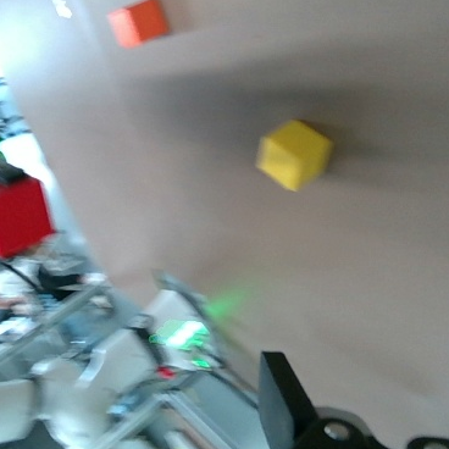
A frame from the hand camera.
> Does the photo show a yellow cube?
Yes.
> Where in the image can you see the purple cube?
Not in view.
